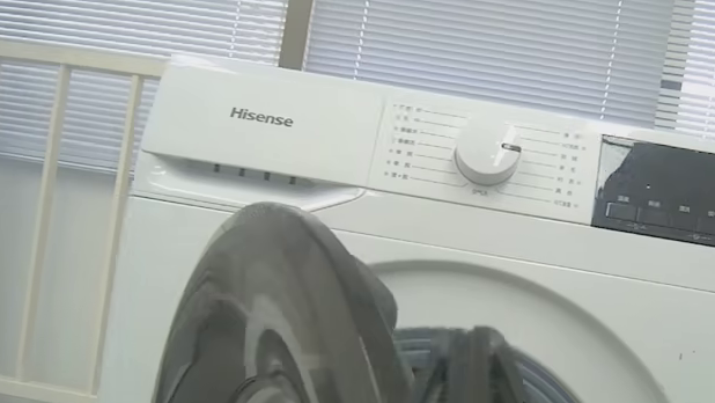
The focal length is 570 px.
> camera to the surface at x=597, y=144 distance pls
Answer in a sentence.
I'd say 0.46 m.
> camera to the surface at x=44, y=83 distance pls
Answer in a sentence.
I'd say 1.33 m.
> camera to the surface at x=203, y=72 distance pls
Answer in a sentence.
I'd say 0.54 m.
